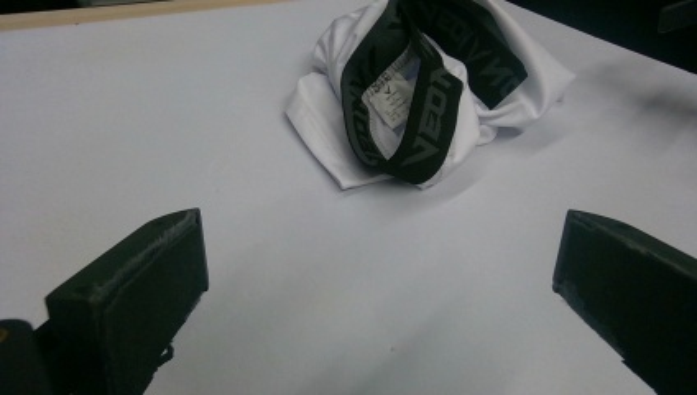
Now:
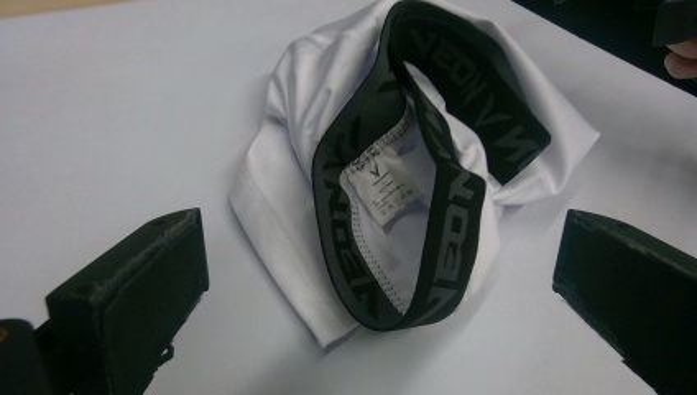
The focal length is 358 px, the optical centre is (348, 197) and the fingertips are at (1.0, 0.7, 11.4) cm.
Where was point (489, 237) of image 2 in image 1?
[468, 126]
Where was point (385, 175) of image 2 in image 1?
[395, 93]
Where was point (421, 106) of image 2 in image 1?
[417, 36]
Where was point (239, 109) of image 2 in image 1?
[294, 66]
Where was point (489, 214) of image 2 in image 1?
[468, 112]
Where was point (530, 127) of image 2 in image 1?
[506, 58]
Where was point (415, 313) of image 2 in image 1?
[403, 153]
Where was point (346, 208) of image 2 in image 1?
[365, 113]
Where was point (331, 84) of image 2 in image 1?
[357, 31]
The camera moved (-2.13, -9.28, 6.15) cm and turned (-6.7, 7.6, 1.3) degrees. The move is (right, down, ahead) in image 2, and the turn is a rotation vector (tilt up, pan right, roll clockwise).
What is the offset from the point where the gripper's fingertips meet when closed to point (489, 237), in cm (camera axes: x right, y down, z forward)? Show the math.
In image 1: (468, 126)
Lens distortion: small
Without the rotation = (468, 126) rotated by (6.7, -7.6, -1.3) degrees = (418, 82)
Disparity in y = 82 - 237 = -155 px
Pixels from centre = 82 - 197 = -115 px
Depth = (focal length × move down - pixels from centre × move ahead) / disparity = (358 × (-9.28) - (-115) × 6.15) / (-155) = (-3322.24 - (-707.25)) / (-155) = -2614.99 / (-155) = 16.9 cm
Right of the camera = (x - centre x) × depth / focal length = (489 - 348) × 16.9 / 358 = 6.7 cm
Down from the camera = (y - centre y) × depth / focal length = (237 - 197) × 16.9 / 358 = 1.9 cm
From the fingertips = (right, down, depth) - fingertips = (6.7, 1.9, 16.9) - (1.0, 0.7, 11.4) = (5.7, 1.2, 5.5) cm
Between the fingers? no
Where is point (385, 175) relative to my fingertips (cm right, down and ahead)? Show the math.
In image 1: (395, 93)
Lens distortion: small
Without the rotation = (395, 93) rotated by (6.7, -7.6, -1.3) degrees = (345, 46)
Disparity in y = 46 - 175 = -129 px
Pixels from centre = 46 - 197 = -151 px
Depth = (focal length × move down - pixels from centre × move ahead) / disparity = (358 × (-9.28) - (-151) × 6.15) / (-129) = (-3322.24 - (-928.65)) / (-129) = -2393.59 / (-129) = 18.6 cm
Right of the camera = (x - centre x) × depth / focal length = (385 - 348) × 18.6 / 358 = 1.9 cm
Down from the camera = (y - centre y) × depth / focal length = (175 - 197) × 18.6 / 358 = -1.1 cm
From the fingertips = (right, down, depth) - fingertips = (1.9, -1.1, 18.6) - (1.0, 0.7, 11.4) = (0.9, -1.8, 7.2) cm
Between the fingers? no
